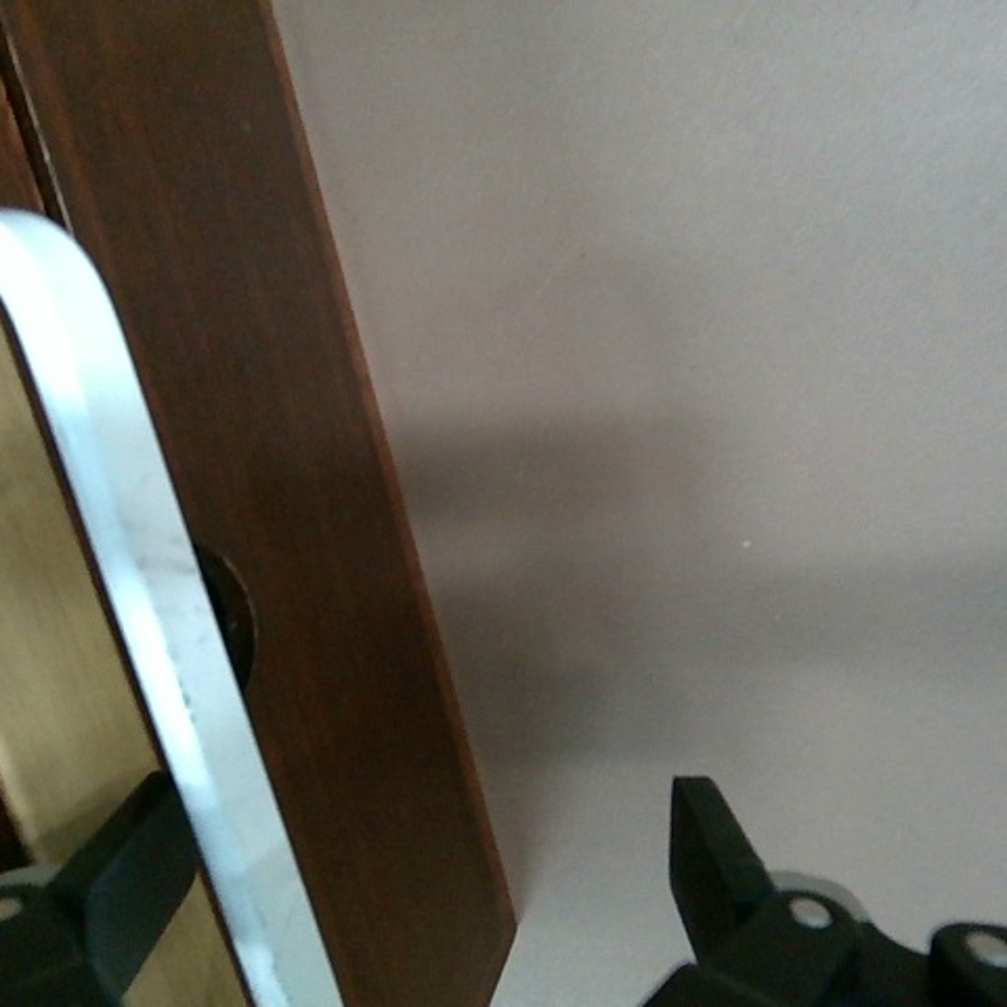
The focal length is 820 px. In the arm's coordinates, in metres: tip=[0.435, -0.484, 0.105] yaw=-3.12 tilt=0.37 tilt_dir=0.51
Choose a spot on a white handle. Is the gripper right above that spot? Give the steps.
White handle: at (49, 284)
Where the gripper would land: (566, 612)
Offset right in the picture ~ -0.035 m
Offset up in the picture ~ 0.105 m
Picture right, in the arm's axes = (cos(yaw), sin(yaw)) = (cos(-3.12), sin(-3.12)) = (-1.000, -0.022)
Picture up, in the arm's axes = (-sin(yaw), cos(yaw)) = (0.022, -1.000)
Move = offset right * picture right + offset up * picture up = -0.035 * (-1.000, -0.022) + 0.105 * (0.022, -1.000) = (0.037, -0.104) m
New position = tip + move = (0.435, -0.484) + (0.037, -0.104) = (0.472, -0.588) m
Distance to move = sqrt(0.037**2 + (-0.104)**2) = 0.110 m
Lined up (within 0.02 m)? 0.110 >= 0.02, so no
